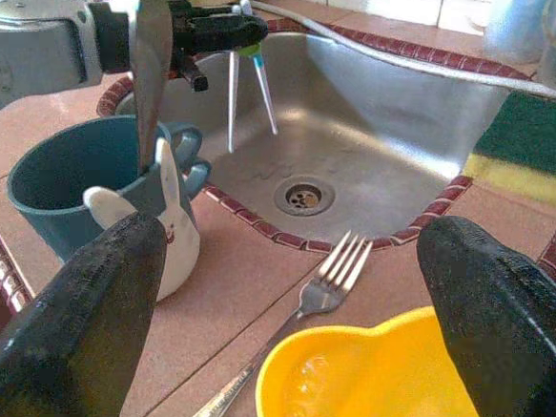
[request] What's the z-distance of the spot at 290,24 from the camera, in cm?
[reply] 59.2
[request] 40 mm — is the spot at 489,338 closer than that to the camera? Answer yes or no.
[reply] No.
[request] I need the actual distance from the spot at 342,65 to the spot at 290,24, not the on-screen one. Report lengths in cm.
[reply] 11.4
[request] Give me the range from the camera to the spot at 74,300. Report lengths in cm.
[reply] 6.2
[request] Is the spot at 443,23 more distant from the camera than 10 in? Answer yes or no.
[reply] Yes.
